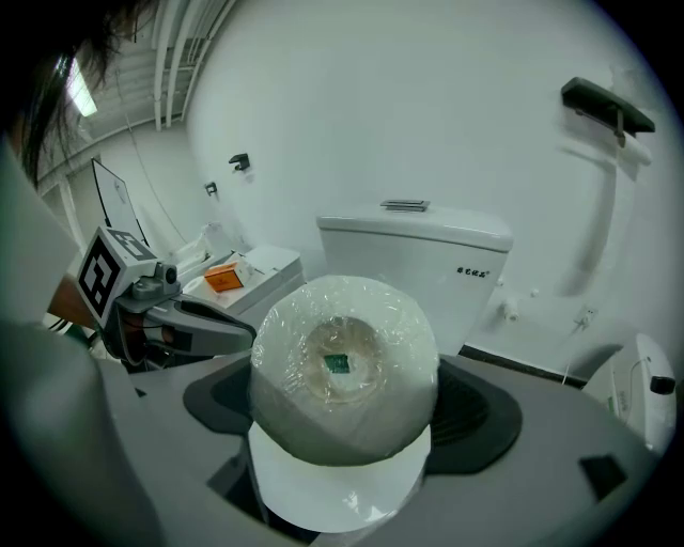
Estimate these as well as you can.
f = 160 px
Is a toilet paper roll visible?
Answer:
Yes
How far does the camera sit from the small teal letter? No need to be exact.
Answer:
I don't see a small teal letter.
